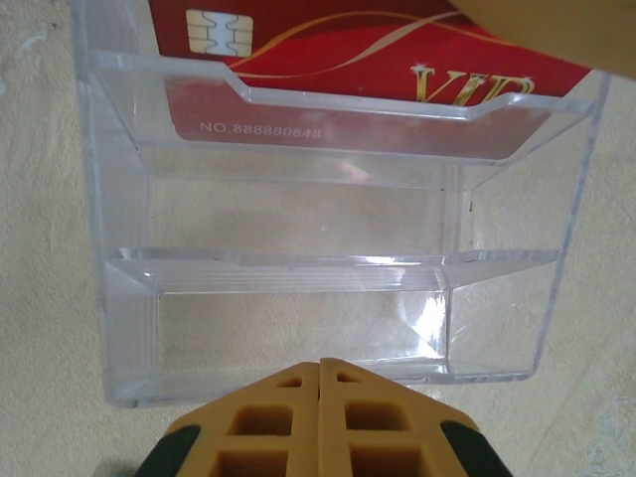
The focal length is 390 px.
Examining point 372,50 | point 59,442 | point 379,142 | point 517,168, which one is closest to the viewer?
point 372,50

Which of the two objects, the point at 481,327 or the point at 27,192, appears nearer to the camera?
the point at 27,192

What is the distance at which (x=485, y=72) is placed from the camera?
0.252 ft

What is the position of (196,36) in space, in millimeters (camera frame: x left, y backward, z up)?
(20, -65, 34)

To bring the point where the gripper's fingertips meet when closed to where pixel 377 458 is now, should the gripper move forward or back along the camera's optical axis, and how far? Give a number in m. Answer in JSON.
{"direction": "back", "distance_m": 0.034}

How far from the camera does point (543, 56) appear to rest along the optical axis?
74 mm

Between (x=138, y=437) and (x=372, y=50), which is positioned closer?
(x=372, y=50)

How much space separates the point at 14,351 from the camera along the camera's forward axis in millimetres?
116

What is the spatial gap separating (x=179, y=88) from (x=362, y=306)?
9.3 centimetres

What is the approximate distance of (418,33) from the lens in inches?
2.66

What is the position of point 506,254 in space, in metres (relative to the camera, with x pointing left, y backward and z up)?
(-0.046, -0.091, -0.004)

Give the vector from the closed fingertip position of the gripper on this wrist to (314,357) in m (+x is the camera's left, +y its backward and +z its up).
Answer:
(0.001, -0.041, -0.008)

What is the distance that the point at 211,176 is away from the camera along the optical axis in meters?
0.123

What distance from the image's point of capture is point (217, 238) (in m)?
0.125

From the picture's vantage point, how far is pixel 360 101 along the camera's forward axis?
0.262 feet

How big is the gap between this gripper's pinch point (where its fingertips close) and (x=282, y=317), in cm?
4.0

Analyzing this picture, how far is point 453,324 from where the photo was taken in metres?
0.145

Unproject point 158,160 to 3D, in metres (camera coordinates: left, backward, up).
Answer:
(0.048, -0.119, 0.023)

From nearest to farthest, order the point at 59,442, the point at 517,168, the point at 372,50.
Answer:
the point at 372,50 < the point at 59,442 < the point at 517,168

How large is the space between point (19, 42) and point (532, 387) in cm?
21.2

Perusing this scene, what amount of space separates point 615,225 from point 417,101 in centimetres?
12.6

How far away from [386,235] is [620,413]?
0.444 ft

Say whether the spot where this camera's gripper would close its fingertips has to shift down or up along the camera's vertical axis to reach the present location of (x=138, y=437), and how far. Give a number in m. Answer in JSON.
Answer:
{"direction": "down", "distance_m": 0.032}

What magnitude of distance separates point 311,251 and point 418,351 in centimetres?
5.5

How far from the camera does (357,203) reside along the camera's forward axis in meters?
0.133

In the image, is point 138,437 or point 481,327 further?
point 481,327

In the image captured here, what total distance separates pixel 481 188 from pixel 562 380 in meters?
0.089
